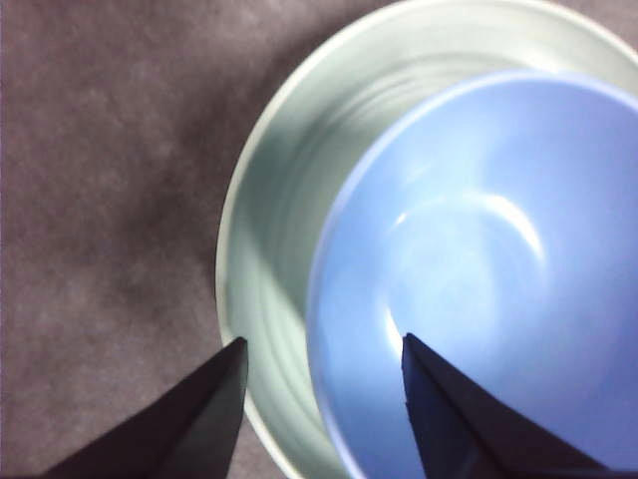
How far are the fingers' ends from the blue bowl near [479, 269]? [inches]

3.4in

Tell me whether the jaws would still fall short of the green plate near [273, 248] once pushed 3in along their axis. (Y/N)

N

How far must I translate sideways so my jaws align with the green plate near [273, 248]? [inches]

left by 0.8in

